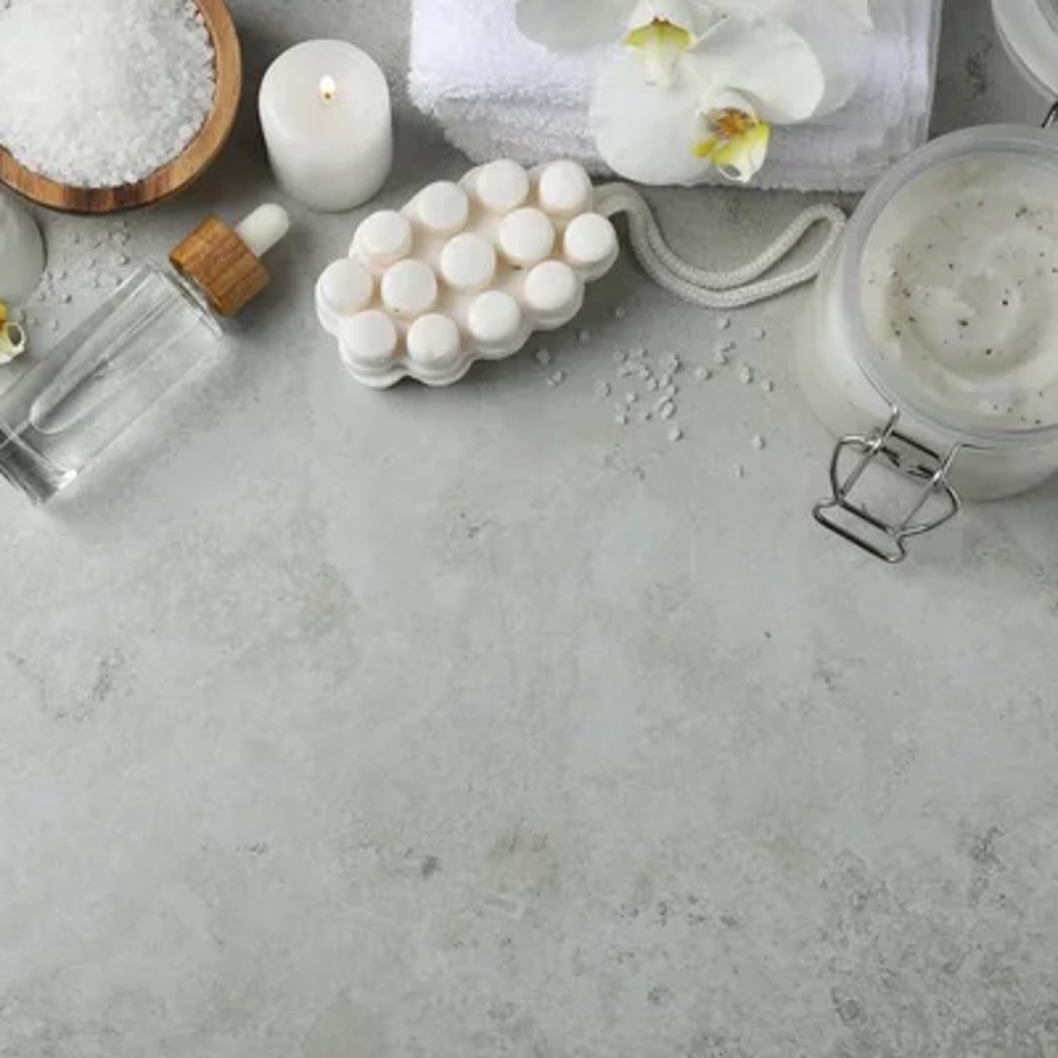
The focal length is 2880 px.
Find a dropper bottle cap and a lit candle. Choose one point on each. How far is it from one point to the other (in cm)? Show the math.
Dropper bottle cap: at (231, 257), depth ~ 78.9 cm
Lit candle: at (326, 125), depth ~ 78.8 cm
Offset in the image plane ~ 4.5 cm
Depth offset = 78.9 - 78.8 = 0.1 cm
Total distance = sqrt(offset in the image plane**2 + depth offset**2) = sqrt(4.5**2 + 0.1**2) = 4.5 cm
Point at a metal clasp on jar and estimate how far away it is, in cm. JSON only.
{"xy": [908, 472], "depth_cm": 79.4}
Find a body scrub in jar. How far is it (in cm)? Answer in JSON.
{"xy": [990, 310], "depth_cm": 76.6}
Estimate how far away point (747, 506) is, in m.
0.814
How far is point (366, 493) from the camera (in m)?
0.817
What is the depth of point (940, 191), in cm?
76.9
